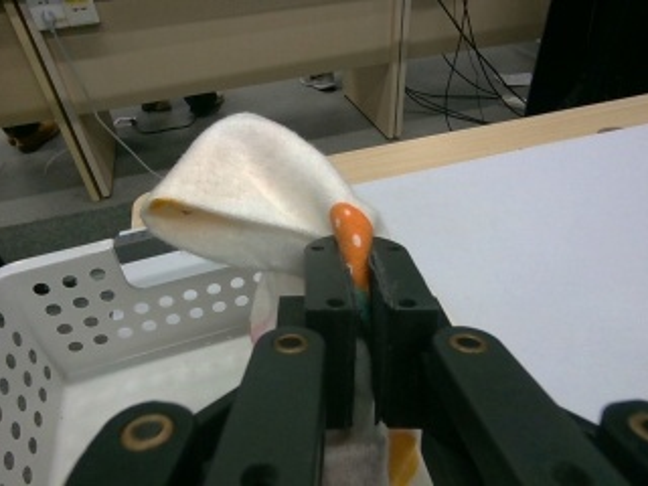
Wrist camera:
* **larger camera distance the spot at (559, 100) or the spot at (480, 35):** The spot at (480, 35).
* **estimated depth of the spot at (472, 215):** 0.38 metres.
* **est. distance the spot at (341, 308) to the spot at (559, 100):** 1.64 metres.
